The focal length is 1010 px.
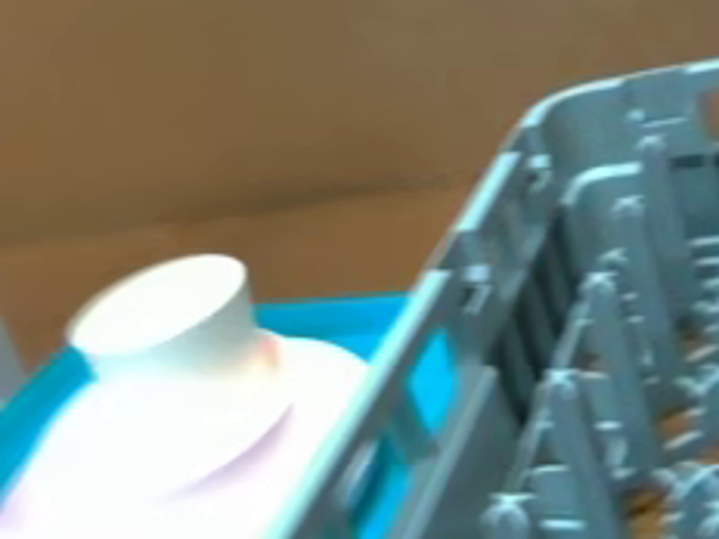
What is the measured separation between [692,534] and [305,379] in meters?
0.183

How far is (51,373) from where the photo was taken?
0.594 m

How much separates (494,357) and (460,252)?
4.3 centimetres

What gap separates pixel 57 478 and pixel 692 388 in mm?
257

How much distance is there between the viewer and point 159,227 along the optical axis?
2.691 feet

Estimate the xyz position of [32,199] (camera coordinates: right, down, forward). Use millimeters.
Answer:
(-285, -61, 868)

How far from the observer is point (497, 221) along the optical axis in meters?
0.400

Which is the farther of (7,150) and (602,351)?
(7,150)

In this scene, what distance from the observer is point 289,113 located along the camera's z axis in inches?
27.79

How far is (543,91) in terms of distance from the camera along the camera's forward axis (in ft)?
2.025

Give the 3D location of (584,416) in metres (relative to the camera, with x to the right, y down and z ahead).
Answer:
(0.065, 0.043, 0.297)

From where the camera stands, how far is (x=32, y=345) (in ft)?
2.286

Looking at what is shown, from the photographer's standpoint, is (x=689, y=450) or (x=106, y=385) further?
(x=106, y=385)

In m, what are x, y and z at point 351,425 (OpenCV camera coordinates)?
(-0.002, 0.044, 0.290)

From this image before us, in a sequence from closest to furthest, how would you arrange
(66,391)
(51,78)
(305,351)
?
(305,351), (66,391), (51,78)

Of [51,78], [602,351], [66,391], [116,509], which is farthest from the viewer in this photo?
[51,78]

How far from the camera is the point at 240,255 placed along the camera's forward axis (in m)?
0.711

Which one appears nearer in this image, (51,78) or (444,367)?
(444,367)

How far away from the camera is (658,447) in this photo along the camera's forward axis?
364 mm

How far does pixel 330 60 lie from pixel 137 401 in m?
0.333

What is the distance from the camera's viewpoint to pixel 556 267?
44.0cm

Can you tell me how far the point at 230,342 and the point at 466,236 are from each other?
0.349 feet

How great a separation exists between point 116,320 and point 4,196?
51.2cm
